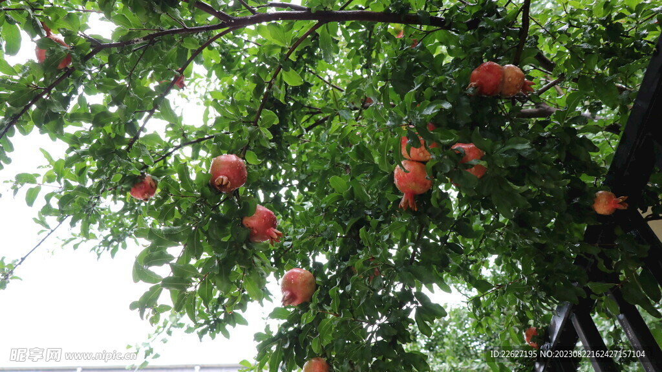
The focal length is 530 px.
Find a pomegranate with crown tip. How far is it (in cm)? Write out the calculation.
Position in the image: (411, 182)
Endpoints: (410, 207), (412, 161)
Apparent size = sqrt((412 - 410)^2 + (207 - 161)^2) = 46 px
Actual size: about 9.5 cm
Distance = focal length * actual size / apparent size = 530 * 9.5 / 46 = 109.5 cm
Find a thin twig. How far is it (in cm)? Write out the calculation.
Position in the image: (172, 85)
Endpoints: (126, 149), (231, 27)
Apparent size = sqrt((231 - 126)^2 + (149 - 27)^2) = 161 px
Actual size: about 38.4 cm
Distance = focal length * actual size / apparent size = 530 * 38.4 / 161 = 126.4 cm
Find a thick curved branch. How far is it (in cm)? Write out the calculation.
Position in the image: (301, 16)
Endpoints: (103, 45), (478, 21)
Apparent size = sqrt((478 - 103)^2 + (45 - 21)^2) = 376 px
Actual size: about 87.6 cm
Distance = focal length * actual size / apparent size = 530 * 87.6 / 376 = 123.5 cm
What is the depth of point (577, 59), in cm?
127.1
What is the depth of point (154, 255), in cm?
109.1
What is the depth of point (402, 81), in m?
1.161
